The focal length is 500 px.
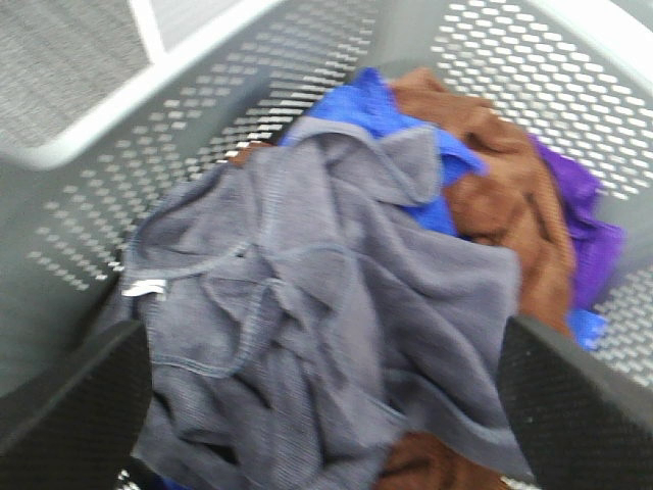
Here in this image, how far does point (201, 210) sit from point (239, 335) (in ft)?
0.266

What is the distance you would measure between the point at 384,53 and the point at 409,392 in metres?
0.247

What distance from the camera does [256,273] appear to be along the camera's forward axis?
0.969ft

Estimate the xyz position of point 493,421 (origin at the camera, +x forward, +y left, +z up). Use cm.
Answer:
(21.8, -7.3, -8.5)

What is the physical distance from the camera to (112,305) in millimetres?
300

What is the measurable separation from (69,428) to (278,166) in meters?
0.182

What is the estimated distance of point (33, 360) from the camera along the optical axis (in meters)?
0.266

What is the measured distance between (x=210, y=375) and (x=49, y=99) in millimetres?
1155

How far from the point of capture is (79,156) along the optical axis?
215 millimetres

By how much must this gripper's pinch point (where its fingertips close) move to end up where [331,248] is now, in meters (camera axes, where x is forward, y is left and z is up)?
(0.116, -0.003, 0.019)

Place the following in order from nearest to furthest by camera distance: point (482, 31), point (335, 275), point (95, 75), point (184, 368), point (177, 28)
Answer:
1. point (335, 275)
2. point (184, 368)
3. point (482, 31)
4. point (177, 28)
5. point (95, 75)

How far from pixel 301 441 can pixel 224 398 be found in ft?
0.153

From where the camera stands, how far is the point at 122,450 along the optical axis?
0.105 meters

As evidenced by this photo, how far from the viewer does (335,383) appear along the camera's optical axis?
0.272m

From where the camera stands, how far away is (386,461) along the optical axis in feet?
0.861

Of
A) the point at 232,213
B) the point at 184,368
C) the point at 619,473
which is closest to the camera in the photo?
the point at 619,473

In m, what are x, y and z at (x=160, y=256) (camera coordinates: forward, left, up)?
(0.296, 0.096, -0.020)

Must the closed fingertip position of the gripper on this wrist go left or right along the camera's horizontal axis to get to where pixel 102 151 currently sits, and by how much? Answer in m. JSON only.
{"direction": "left", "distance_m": 0.099}

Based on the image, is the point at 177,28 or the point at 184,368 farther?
the point at 177,28

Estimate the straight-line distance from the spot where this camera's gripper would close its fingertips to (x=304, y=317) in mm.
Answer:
144

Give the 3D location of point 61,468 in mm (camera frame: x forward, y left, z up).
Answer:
(82, 43, -40)

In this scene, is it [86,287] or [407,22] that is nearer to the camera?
[86,287]

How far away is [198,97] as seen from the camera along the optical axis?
0.846 ft

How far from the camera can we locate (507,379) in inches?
4.63

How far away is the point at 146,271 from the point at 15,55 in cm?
121.4

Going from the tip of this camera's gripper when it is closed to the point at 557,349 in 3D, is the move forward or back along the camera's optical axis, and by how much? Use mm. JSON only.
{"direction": "back", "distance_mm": 21}

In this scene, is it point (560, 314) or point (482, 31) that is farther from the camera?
point (482, 31)
